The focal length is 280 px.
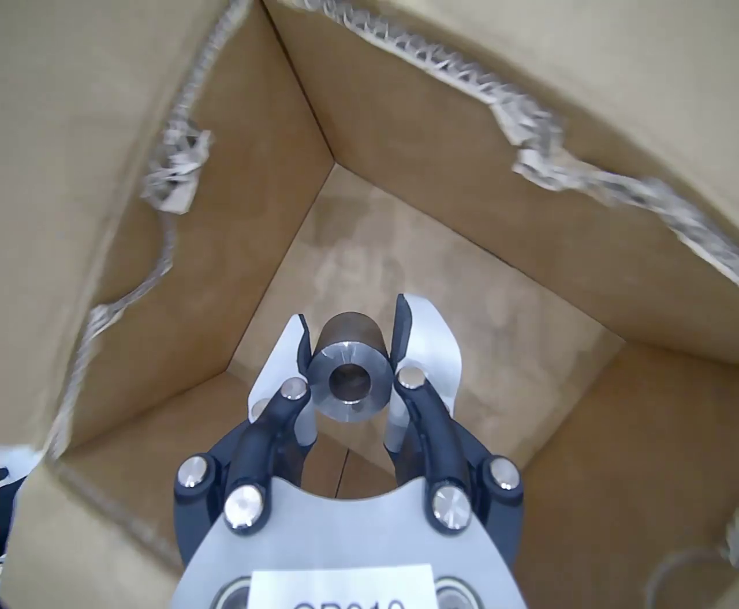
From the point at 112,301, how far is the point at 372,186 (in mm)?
200

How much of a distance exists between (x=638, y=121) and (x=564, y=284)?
0.499ft

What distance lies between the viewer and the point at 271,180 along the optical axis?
17.5 cm

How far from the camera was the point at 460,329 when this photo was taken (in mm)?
246

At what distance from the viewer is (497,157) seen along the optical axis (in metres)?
0.118

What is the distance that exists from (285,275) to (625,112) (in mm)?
241

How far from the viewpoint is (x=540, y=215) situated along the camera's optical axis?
142 millimetres

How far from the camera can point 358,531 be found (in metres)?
0.055

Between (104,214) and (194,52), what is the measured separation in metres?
0.067

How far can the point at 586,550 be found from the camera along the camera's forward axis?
0.527ft

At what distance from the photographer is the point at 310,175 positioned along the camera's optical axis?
0.715ft

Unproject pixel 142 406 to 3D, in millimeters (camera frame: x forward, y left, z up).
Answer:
(177, 142, -71)

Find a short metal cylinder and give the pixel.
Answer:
(349, 379)

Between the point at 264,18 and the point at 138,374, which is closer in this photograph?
the point at 264,18

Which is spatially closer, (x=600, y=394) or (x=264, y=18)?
(x=264, y=18)

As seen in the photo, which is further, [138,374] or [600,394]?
[600,394]

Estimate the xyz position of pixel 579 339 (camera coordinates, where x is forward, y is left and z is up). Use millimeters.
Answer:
(237, -192, -36)

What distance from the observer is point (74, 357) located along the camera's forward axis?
11.3 cm
